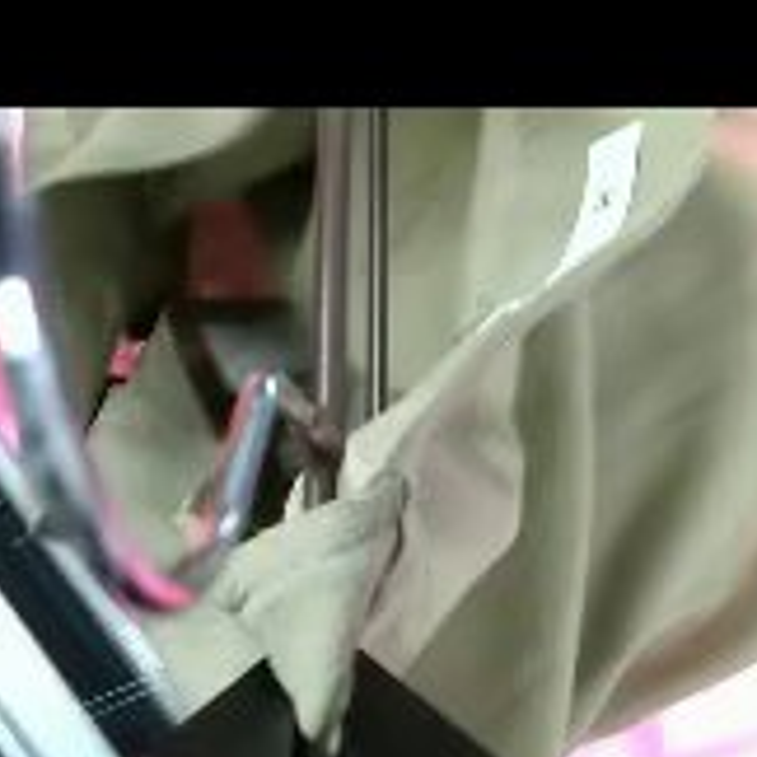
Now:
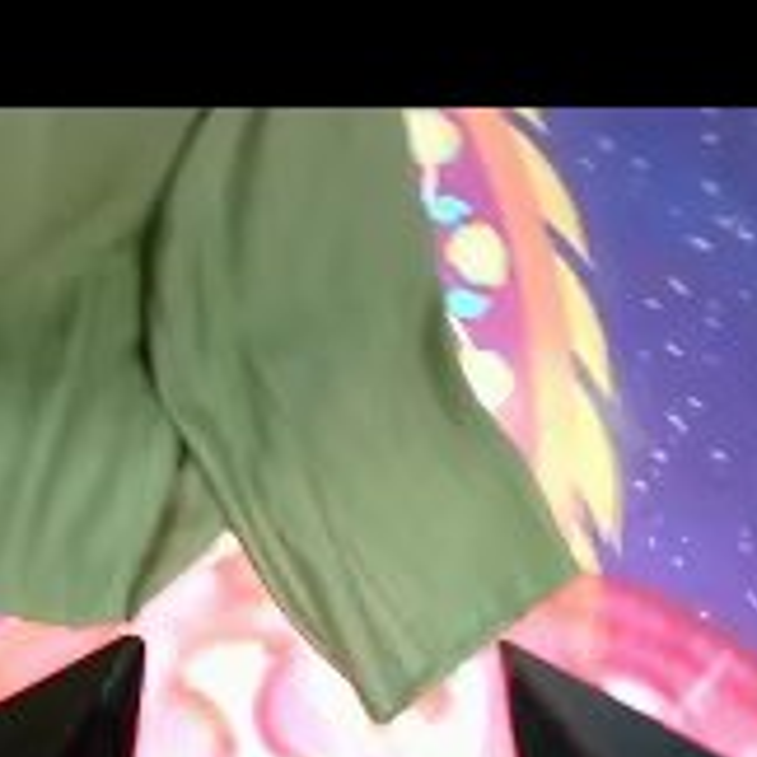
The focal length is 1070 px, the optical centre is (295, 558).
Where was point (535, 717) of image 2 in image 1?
on the gripper
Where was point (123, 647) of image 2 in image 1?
on the gripper
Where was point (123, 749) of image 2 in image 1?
on the gripper
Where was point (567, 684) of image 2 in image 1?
on the gripper
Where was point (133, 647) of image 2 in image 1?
on the gripper
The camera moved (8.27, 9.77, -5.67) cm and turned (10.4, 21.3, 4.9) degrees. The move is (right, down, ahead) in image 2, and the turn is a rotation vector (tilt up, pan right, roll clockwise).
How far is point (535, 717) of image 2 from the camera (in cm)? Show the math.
Same point in image 1: it moves with the camera, so can't triangulate
Depth by eye: about 14.6 cm
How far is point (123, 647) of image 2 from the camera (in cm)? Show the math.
Same point in image 1: it moves with the camera, so can't triangulate
Depth by eye: about 15.7 cm
